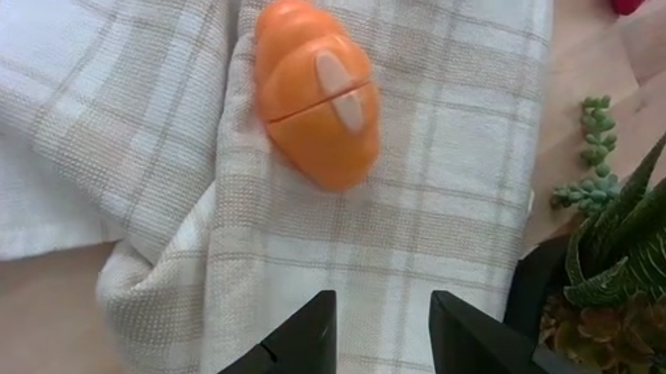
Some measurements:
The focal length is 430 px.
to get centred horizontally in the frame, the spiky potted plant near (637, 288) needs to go left.
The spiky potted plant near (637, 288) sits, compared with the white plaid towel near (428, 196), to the right in the photo.
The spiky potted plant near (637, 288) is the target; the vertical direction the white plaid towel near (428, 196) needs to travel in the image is down.
